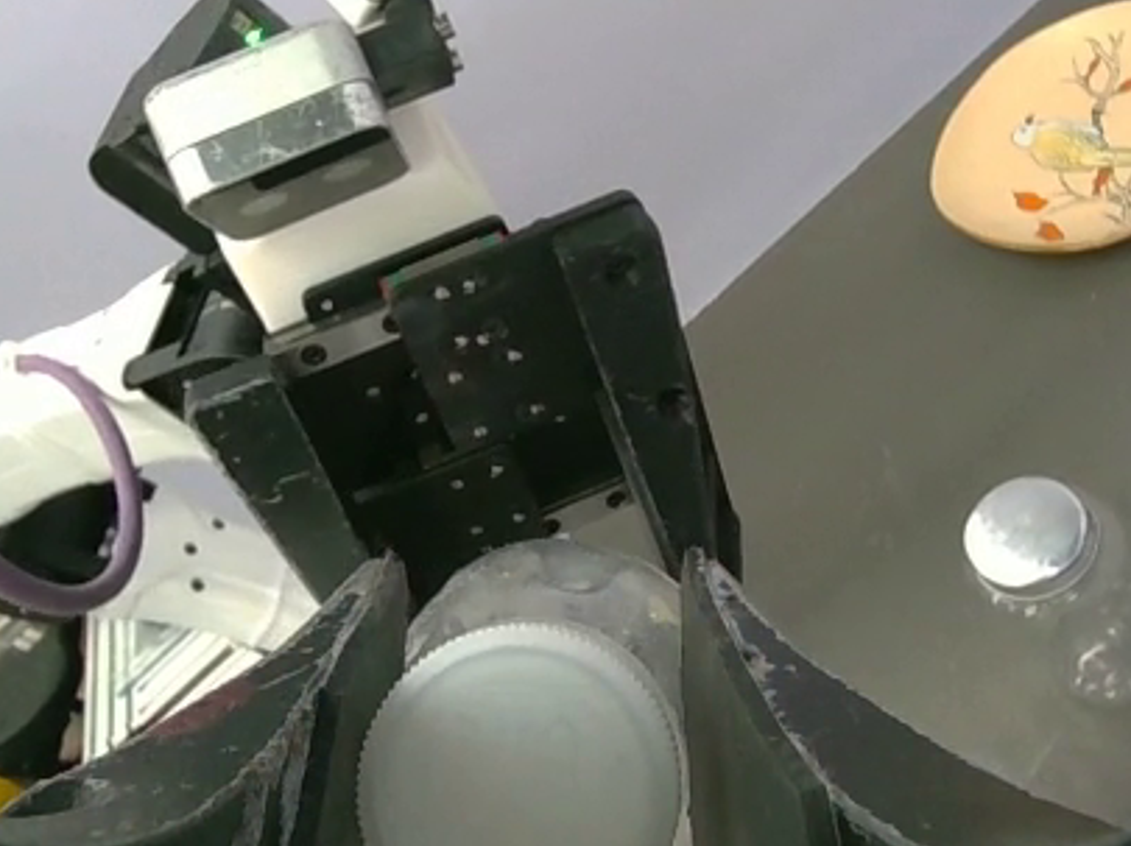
Sorting detections by x descending, would the squat bottle at [1068, 590] come before or after an object sitting exactly at the image centre?
(A) before
(B) after
(A)
Does the squat bottle at [1068, 590] come before or after the image centre in a left-to-right scan?
(A) before
(B) after
(B)
